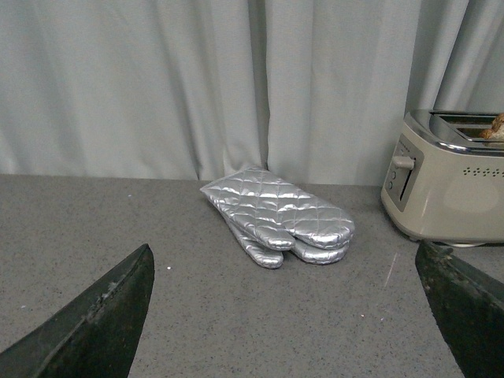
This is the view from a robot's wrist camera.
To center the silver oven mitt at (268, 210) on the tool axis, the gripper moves 20mm to the right and 232mm down.
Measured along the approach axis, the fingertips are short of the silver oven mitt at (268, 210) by 380mm.
